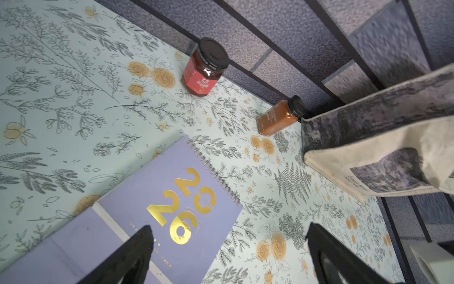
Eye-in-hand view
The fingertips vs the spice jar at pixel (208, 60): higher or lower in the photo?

The fingertips are lower in the photo.

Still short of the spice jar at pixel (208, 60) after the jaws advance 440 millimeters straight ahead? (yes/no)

No

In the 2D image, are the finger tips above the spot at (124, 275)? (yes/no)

Yes.

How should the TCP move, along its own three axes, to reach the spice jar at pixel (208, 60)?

You'd move 3.1 centimeters to the left, 8.1 centimeters up and 20.9 centimeters forward.

